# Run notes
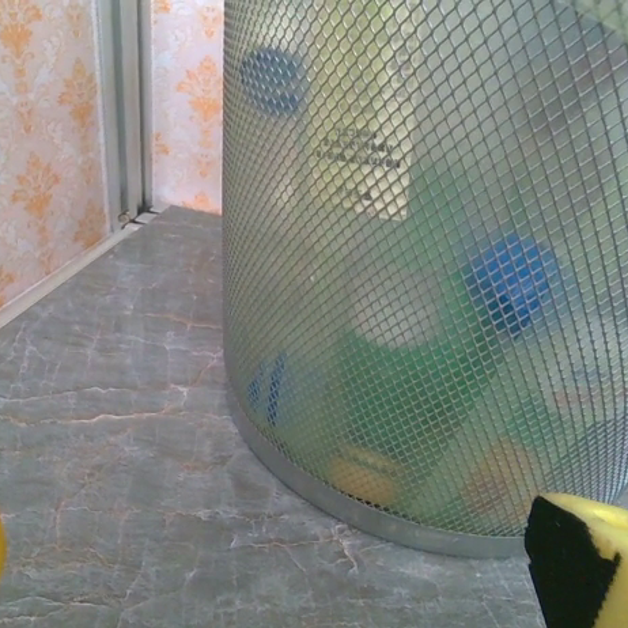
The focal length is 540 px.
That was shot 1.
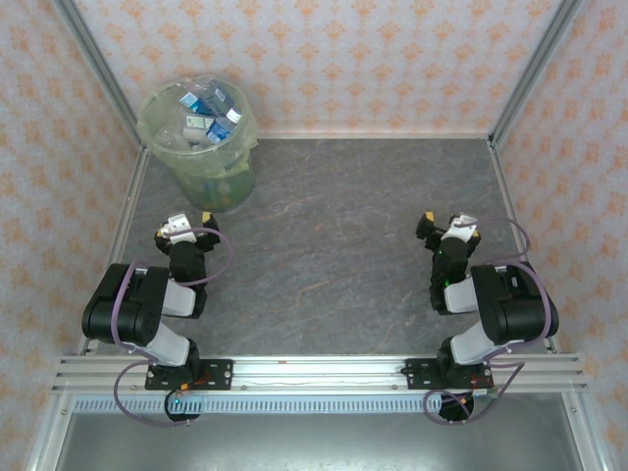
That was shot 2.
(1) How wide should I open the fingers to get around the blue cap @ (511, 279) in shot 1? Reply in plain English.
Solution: Side to side, the width of the blue cap @ (511, 279) in shot 1 is about 2.0 cm.
